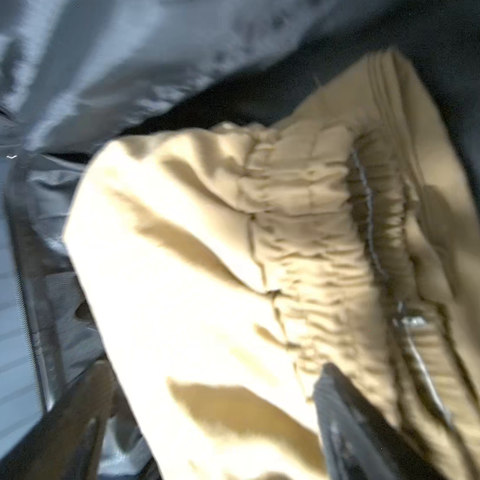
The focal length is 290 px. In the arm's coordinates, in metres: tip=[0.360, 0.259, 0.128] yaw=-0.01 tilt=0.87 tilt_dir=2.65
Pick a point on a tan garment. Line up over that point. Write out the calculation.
Tan garment: at (279, 249)
Going straight down, the gripper lands at: (286, 331)
Error right in the image ≈ 0.005 m, after correcting for the viewing angle (in raw pixels, the point is left of the landing spot)
Error up in the image ≈ 0.037 m
Image right, in the arm's axes = (cos(yaw), sin(yaw)) = (cos(-0.01), sin(-0.01)) = (1.000, -0.010)
Image up, in the arm's axes = (-sin(yaw), cos(yaw)) = (0.010, 1.000)
Move = error right · image right + error up · image up = 0.005 · (1.000, -0.010) + 0.037 · (0.010, 1.000) = (0.005, 0.037) m
Target = tip + move = (0.360, 0.259) + (0.005, 0.037) = (0.365, 0.296) m
Distance to move = √(0.005² + 0.037²) = 0.037 m
Lined up before the move (within 0.02 m)? 0.037 ≥ 0.02, so no
